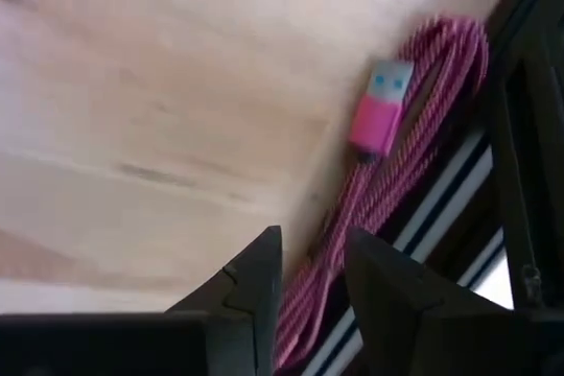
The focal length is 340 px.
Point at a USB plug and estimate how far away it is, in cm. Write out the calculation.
Location: (379, 110)
Edges: (365, 151), (396, 58)
Span in the image = sqrt((396 - 365)**2 + (151 - 58)**2) = 98 px
Real span ~ 3.2 cm
Distance = focal length * real span / span in the image = 340 * 3.2 / 98 = 11.1 cm
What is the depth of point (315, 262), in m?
0.147
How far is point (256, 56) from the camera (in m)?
0.101
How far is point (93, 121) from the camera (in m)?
0.095
